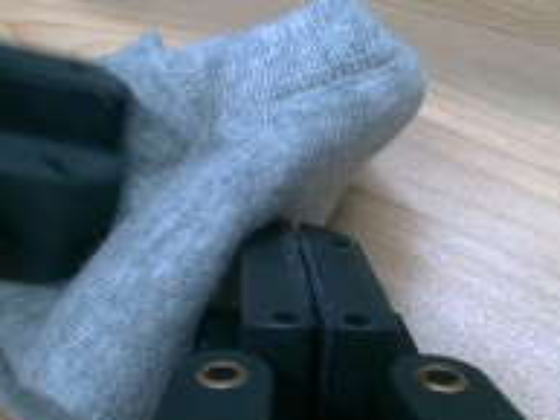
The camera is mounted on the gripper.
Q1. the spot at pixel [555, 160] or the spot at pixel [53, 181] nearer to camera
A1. spot at pixel [53, 181]

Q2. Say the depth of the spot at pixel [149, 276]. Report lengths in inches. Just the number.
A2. 3.0

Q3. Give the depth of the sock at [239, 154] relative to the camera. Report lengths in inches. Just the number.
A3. 3.4

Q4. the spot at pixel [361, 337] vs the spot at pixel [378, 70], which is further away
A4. spot at pixel [378, 70]

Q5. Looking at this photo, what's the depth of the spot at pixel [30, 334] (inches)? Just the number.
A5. 3.6

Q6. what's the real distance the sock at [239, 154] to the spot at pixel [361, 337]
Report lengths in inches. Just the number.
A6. 1.2

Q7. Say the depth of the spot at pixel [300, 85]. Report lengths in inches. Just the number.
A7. 3.5

